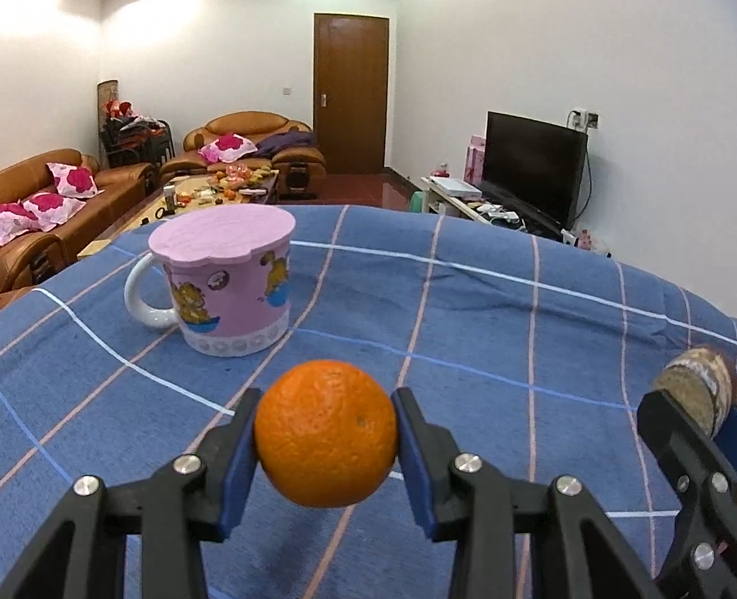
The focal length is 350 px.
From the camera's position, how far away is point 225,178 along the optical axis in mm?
1765

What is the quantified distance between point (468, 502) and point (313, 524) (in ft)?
0.319

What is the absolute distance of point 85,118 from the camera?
258.5 cm

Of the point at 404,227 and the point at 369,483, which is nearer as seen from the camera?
the point at 369,483

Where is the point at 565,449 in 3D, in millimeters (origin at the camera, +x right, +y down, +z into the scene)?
(124, 90, 177)

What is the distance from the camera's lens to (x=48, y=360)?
17.2cm

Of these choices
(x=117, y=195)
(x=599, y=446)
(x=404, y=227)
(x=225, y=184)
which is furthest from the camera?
(x=117, y=195)

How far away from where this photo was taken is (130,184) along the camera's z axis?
2.294 m

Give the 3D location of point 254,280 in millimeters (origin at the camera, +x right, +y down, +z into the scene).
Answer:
(-69, -12, 205)

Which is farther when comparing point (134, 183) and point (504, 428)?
point (134, 183)

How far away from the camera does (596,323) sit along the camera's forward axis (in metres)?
0.246

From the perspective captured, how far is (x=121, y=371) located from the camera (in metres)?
0.193

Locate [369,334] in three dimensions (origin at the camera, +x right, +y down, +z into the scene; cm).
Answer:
(0.1, 2.6, 25.6)

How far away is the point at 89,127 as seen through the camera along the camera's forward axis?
8.768 feet

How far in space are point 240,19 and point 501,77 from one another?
10.012 ft

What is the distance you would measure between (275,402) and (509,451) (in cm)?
14.9

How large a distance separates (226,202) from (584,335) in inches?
66.13

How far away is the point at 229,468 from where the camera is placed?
0.235 ft

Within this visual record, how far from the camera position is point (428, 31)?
2600 millimetres

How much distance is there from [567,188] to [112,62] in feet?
15.375

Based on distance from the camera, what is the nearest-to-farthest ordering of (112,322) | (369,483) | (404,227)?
1. (369,483)
2. (112,322)
3. (404,227)

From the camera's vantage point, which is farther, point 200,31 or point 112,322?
point 200,31

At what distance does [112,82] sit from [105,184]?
178.1cm
